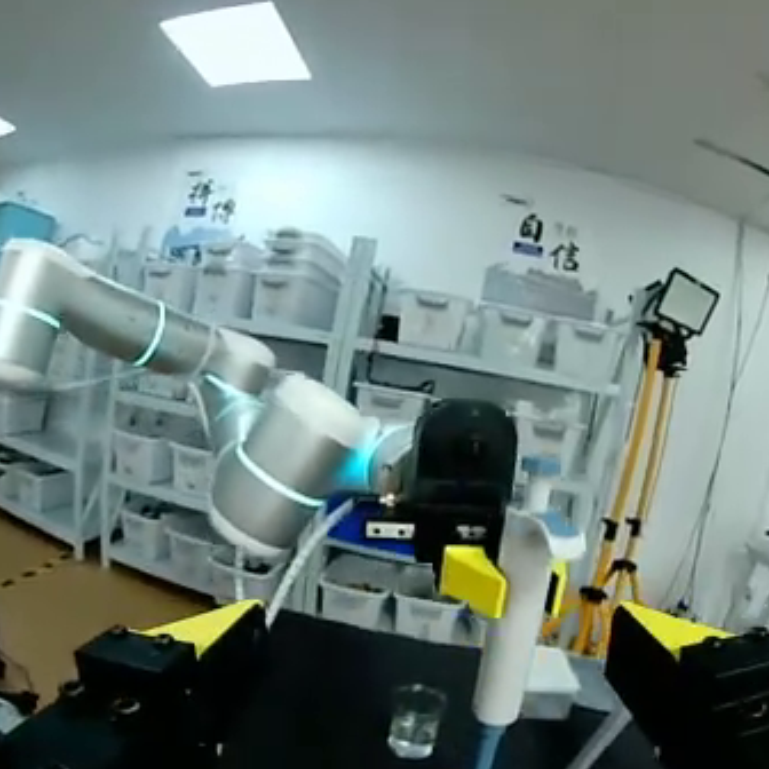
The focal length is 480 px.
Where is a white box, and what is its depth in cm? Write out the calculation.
Location: (429, 316)
Opposite edges: (399, 316), (465, 324)
Span in the image = sqrt((465 - 399)^2 + (324 - 316)^2) = 66 px
Actual span ≈ 26.8 cm
Depth = focal length * actual span / span in the image = 480 * 26.8 / 66 = 194.9 cm
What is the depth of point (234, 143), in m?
2.398
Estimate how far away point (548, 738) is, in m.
0.587
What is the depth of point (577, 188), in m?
2.345
